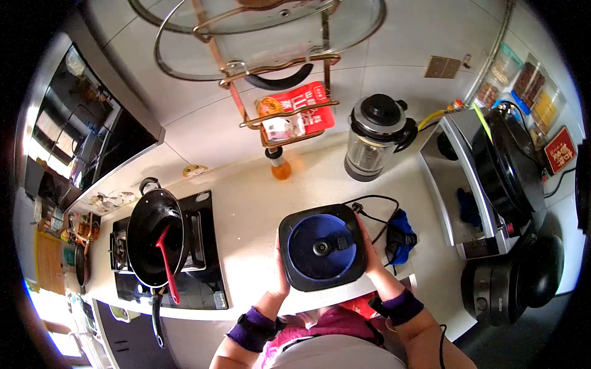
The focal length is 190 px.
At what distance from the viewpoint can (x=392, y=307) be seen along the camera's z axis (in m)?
0.33

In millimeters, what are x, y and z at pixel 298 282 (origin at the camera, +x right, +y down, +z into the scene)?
(-5, 191, 347)

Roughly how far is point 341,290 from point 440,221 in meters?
0.42

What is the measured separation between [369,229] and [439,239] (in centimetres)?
27.1

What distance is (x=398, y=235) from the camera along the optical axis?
53.1 centimetres

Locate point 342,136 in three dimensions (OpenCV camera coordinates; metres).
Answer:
(0.154, -0.191, 0.680)

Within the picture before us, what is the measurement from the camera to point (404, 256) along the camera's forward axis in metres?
0.50

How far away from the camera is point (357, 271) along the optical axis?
0.35 metres

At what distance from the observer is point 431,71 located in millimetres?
408

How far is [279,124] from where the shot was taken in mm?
420

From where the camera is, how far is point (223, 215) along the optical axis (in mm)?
637

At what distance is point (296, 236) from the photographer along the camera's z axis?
0.38 metres

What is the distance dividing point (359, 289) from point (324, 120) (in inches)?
19.89

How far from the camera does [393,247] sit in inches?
20.56

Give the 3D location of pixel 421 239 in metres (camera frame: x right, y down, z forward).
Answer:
(0.416, 0.179, 0.542)

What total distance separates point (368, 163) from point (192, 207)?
2.277ft

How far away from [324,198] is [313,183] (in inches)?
2.59
